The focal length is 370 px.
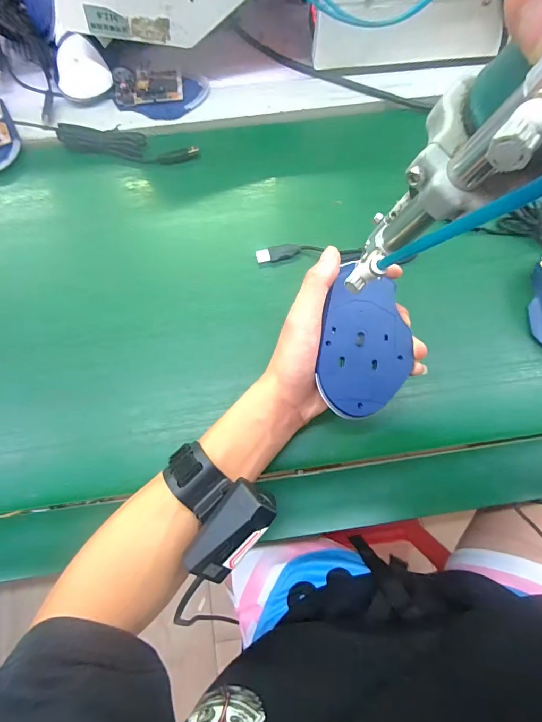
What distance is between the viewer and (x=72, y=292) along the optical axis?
0.39 metres

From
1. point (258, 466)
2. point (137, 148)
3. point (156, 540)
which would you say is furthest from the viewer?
point (137, 148)

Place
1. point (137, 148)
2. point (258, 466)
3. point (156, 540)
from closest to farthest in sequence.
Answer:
1. point (156, 540)
2. point (258, 466)
3. point (137, 148)

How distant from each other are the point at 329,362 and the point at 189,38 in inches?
16.00

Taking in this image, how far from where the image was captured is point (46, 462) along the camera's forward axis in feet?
1.17

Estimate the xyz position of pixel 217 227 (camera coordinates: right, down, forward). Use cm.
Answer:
(-6.1, -15.2, 41.6)

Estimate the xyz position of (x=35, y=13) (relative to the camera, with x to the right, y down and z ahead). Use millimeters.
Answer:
(-301, -446, 469)

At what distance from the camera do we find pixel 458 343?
1.263ft

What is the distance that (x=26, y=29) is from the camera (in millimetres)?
470

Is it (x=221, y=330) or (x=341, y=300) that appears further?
(x=221, y=330)

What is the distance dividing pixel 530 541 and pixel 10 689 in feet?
1.97

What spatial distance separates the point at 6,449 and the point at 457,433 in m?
0.44

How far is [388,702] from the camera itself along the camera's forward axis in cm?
29.3

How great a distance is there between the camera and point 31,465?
1.152 ft

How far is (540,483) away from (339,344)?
0.23m

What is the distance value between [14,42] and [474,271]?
0.63 m

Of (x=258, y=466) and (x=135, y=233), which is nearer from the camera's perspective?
(x=258, y=466)

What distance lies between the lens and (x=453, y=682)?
0.30 metres

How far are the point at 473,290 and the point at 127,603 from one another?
42.1cm

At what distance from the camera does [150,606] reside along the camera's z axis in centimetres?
26.6

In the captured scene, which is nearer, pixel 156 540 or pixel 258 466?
pixel 156 540

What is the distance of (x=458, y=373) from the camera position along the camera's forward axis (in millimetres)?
377

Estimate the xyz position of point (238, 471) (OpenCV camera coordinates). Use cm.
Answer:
(-2.5, 8.4, 28.1)
